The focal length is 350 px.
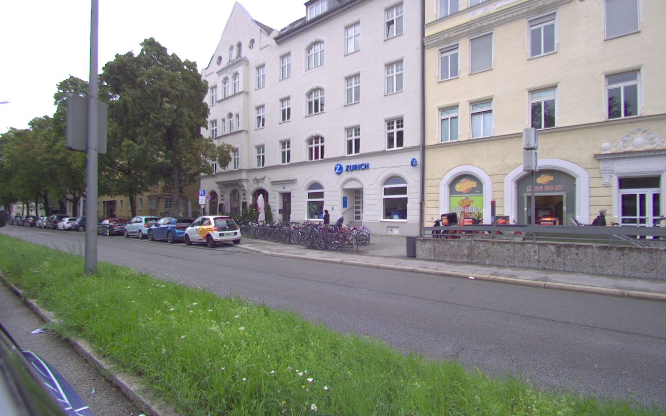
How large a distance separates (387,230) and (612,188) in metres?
11.2

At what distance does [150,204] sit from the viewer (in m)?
45.7

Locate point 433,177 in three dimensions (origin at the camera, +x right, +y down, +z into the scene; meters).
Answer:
(6.10, -1.63, 19.99)

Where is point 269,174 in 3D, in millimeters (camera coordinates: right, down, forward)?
(-4989, -2684, 29708)

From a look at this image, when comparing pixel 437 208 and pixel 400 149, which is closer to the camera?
pixel 437 208

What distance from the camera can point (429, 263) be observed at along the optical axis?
35.6ft

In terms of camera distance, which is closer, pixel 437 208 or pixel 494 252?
pixel 494 252

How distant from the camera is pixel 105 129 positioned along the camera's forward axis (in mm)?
6914

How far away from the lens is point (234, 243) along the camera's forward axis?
18145mm

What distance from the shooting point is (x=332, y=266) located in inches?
435

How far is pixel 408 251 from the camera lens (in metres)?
14.5

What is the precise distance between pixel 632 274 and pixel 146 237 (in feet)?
76.9

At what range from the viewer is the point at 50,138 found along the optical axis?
37.3 m

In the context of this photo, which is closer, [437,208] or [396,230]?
[437,208]

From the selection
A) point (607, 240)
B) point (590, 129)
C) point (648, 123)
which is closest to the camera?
point (607, 240)

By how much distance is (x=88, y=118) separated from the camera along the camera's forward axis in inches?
257

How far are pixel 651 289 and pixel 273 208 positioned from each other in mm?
24940

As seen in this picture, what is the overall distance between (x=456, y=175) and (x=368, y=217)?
246 inches

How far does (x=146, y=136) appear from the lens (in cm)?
2447

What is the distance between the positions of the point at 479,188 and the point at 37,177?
51.4 metres

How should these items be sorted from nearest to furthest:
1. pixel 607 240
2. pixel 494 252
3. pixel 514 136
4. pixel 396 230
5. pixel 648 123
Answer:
pixel 607 240
pixel 494 252
pixel 648 123
pixel 514 136
pixel 396 230

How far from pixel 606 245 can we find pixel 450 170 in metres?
11.3

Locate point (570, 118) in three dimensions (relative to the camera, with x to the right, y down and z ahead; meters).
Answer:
(11.05, -3.92, 15.75)
